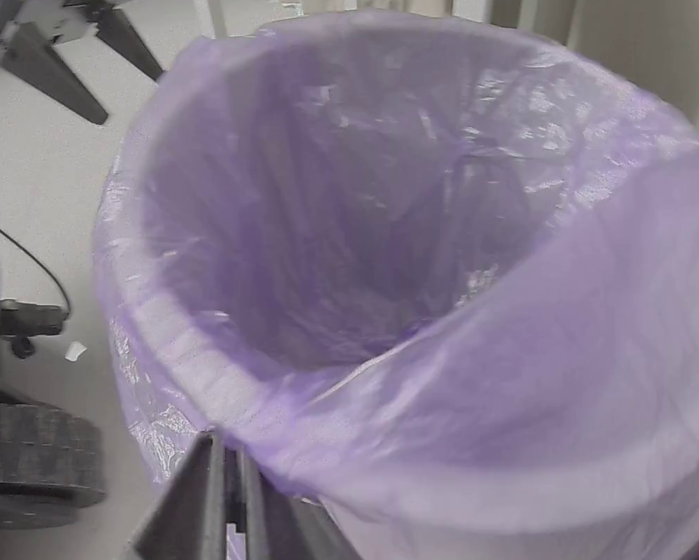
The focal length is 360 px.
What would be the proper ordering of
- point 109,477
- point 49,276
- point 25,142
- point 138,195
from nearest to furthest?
point 138,195
point 109,477
point 49,276
point 25,142

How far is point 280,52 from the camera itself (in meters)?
0.15

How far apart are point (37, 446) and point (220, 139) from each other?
0.679ft

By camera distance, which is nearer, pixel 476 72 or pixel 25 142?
pixel 476 72

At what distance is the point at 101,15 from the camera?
0.572ft

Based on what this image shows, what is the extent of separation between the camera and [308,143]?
18.1 cm

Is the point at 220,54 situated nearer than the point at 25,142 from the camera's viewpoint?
Yes

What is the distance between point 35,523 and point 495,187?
36.9cm

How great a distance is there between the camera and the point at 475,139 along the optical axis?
0.19 metres

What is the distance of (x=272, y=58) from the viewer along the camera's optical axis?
0.484ft

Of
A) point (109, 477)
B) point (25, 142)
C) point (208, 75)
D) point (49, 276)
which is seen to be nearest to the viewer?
point (208, 75)

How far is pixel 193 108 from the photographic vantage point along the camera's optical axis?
12.8 centimetres

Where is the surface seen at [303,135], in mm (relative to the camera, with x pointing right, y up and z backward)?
(-21, 74, -177)

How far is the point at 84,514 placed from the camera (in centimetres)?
20.5

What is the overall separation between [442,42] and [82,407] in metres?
0.38

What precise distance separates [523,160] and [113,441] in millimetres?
347

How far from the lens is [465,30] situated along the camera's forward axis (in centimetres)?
16.0

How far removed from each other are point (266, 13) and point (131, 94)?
56.1 centimetres

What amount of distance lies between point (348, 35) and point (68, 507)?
0.34 m

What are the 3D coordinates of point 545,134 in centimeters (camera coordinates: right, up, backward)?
(10.3, 6.9, -17.4)

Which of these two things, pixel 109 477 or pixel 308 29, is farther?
pixel 109 477

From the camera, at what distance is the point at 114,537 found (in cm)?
20.7

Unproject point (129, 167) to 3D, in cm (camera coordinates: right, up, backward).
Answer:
(-7.0, 3.7, -9.9)
